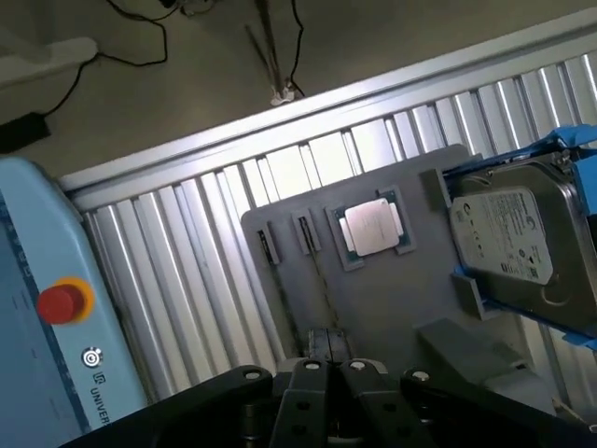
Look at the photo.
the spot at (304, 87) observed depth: 45.1 inches.
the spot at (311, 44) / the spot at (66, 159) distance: 33.8 inches.
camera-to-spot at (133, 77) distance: 45.7 inches.
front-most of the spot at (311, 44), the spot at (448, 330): The spot at (448, 330).
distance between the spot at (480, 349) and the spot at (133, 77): 49.4 inches.
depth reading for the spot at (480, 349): 9.6 inches.
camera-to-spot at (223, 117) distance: 45.5 inches.
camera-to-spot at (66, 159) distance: 45.8 inches.
